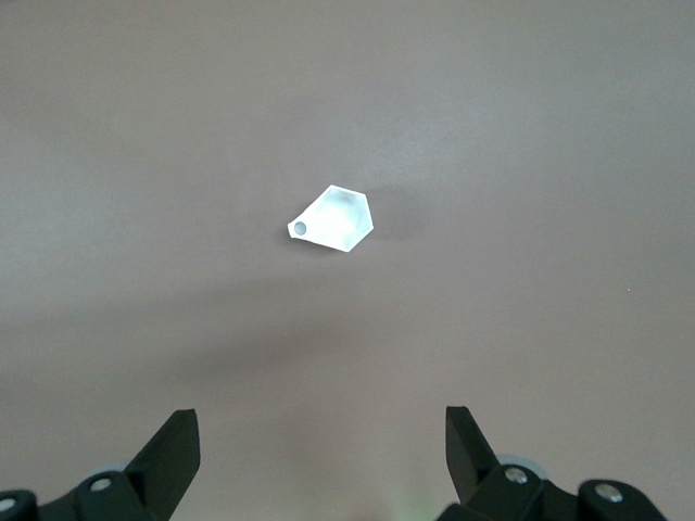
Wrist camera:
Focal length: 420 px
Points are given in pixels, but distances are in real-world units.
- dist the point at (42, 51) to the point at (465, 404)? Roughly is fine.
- Close to 83 cm.
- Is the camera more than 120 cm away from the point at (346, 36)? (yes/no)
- No.
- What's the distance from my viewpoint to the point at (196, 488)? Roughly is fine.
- Approximately 70 cm.
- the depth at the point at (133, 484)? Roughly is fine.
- Estimated at 12 cm.
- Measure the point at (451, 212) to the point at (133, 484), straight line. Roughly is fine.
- Somewhere around 57 cm.
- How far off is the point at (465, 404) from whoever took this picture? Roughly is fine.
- About 68 cm.
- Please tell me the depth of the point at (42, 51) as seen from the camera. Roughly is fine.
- Maybe 60 cm.
